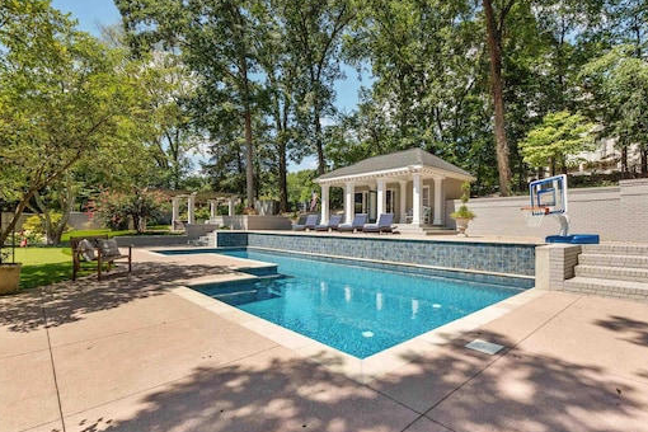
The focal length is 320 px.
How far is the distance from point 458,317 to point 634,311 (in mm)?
2651

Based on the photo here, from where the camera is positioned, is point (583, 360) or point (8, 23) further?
point (8, 23)

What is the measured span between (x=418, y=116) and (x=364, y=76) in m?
6.79

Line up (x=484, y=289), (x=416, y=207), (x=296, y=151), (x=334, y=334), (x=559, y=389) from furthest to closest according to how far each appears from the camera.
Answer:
(x=296, y=151), (x=416, y=207), (x=484, y=289), (x=334, y=334), (x=559, y=389)

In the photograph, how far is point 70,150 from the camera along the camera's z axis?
7.63 meters

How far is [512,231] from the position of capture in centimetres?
1273

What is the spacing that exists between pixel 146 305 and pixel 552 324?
6.26 meters

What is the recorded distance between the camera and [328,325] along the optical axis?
231 inches

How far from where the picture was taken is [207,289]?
7493 millimetres

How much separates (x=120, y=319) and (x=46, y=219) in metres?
17.0

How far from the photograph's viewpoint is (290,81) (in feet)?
89.2

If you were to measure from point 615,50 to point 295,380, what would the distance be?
22.5 m

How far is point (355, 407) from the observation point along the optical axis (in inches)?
95.5

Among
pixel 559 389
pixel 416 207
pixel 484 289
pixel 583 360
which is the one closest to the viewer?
pixel 559 389

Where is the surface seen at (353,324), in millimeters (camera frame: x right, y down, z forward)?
(584, 2016, 5880)

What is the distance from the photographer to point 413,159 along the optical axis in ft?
53.6

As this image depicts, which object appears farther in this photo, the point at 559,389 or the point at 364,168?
the point at 364,168

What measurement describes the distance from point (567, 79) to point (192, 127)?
84.7ft

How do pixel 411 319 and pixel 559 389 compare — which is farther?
pixel 411 319

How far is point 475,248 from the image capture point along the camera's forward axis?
902cm

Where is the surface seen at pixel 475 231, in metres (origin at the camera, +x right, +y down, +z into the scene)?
(6.94, 0.73, 14.02)

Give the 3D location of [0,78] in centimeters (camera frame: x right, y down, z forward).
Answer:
(-591, -253, 661)

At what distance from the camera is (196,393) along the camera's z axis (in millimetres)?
2775
